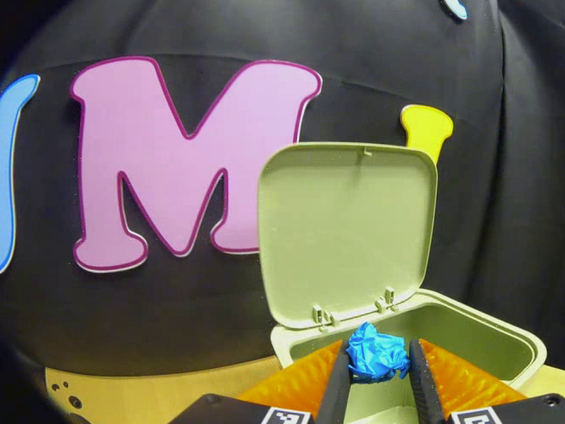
Estimate how far from the lens the spot at pixel (322, 342) is. Report lengths in m. Leave out the unit.
Answer:
0.256
I want the one farther from the camera, the spot at pixel (215, 271) or the spot at pixel (451, 249).
Answer:
spot at pixel (451, 249)
The spot at pixel (280, 152) is how far from the spot at pixel (451, 249)? Report lengths in m. Leave out the unit.
Answer:
0.589
